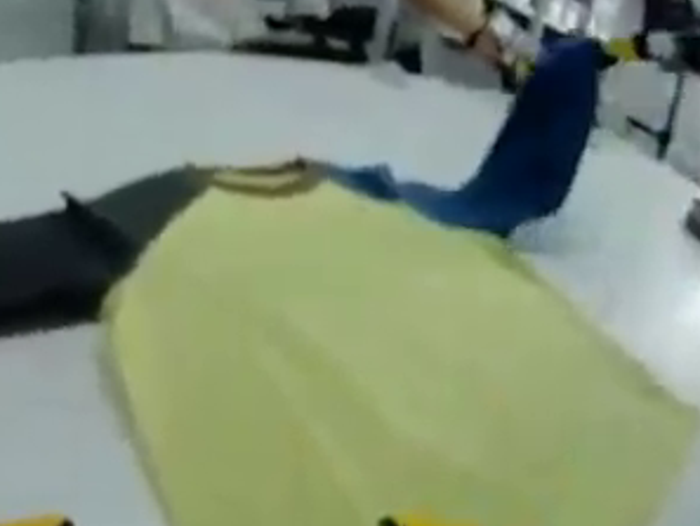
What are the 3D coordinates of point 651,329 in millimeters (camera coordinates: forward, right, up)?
(478, 340, -61)

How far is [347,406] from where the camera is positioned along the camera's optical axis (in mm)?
294

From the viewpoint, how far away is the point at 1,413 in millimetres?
239

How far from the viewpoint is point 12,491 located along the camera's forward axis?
0.194 metres

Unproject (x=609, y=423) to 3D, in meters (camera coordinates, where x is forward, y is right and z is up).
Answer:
(0.321, 0.198, -0.109)

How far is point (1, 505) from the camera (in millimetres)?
184

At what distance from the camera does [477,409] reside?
1.023ft

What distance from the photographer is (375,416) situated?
0.956 ft

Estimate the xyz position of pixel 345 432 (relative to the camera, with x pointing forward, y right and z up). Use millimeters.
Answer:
(276, 0, -96)

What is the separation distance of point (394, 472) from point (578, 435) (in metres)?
0.144

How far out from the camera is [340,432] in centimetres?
27.6

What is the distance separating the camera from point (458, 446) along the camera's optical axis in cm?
28.0

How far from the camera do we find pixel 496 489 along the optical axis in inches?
10.12
